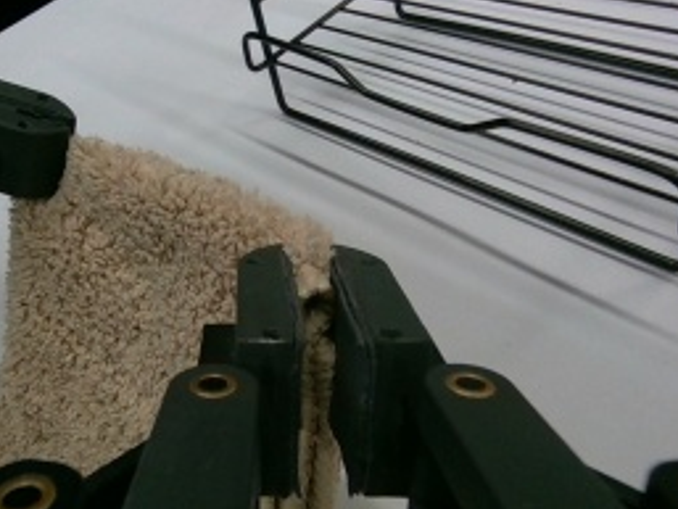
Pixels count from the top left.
Prompt: how far is the spot at pixel (51,130) from the spot at pixel (164,22) in real life
(A) 30.3 centimeters
(B) 17.9 centimeters
Response: A

Prompt: what is the distance from camera to the spot at pixel (616,320) minus the distance to the spot at pixel (431,470)
(A) 7.0 centimeters
(B) 27.8 centimeters
(C) 13.9 centimeters
(D) 55.5 centimeters
Response: C

Prompt: Give the 3D distance separating the spot at pixel (573,233) and the spot at pixel (431,470).
(A) 7.1 centimeters
(B) 18.5 centimeters
(C) 11.5 centimeters
Response: B

